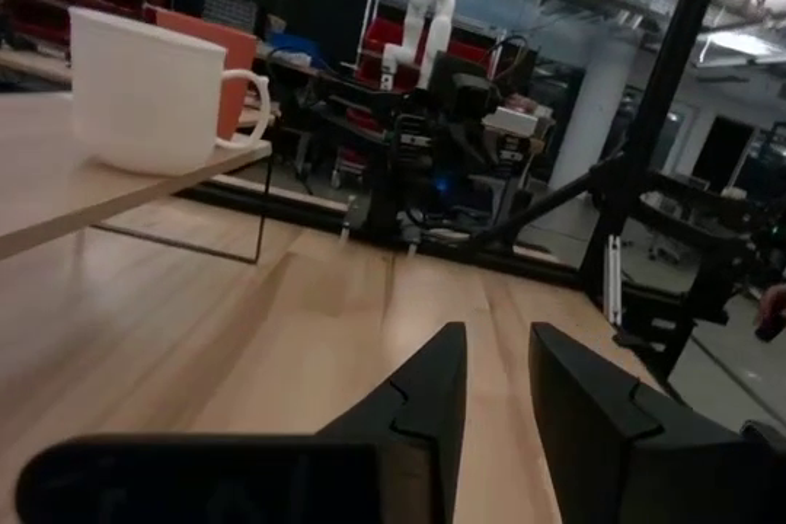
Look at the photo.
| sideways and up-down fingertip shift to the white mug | Left: 20.5 cm / up: 7.1 cm |
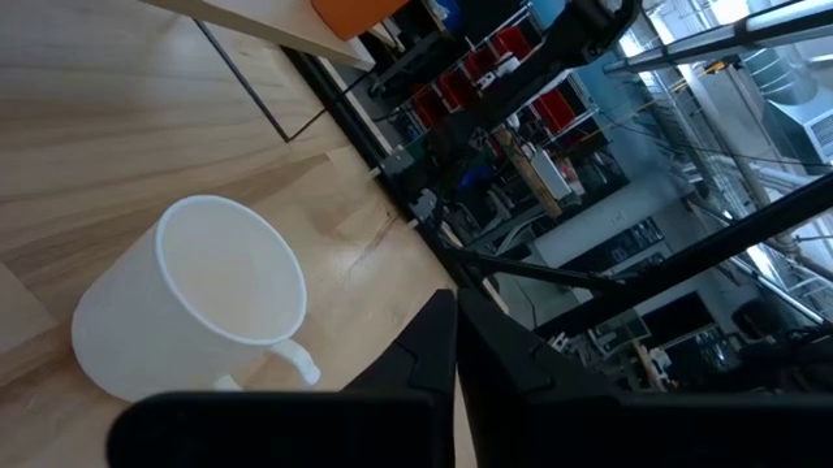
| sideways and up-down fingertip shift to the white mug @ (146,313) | Left: 12.9 cm / down: 3.8 cm |
